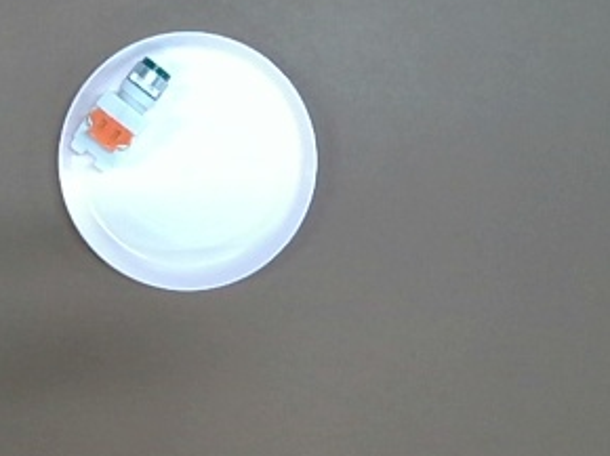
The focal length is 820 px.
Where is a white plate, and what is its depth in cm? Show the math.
Pixel: (207, 194)
Edges: (59, 160), (316, 160)
Apparent span = 316 − 59 = 257 px
Actual span ≈ 18.4 cm
Distance = focal length × actual span / apparent span = 820 × 18.4 / 257 = 58.7 cm
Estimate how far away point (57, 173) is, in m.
0.596
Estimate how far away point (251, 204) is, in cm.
59.5
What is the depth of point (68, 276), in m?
0.608
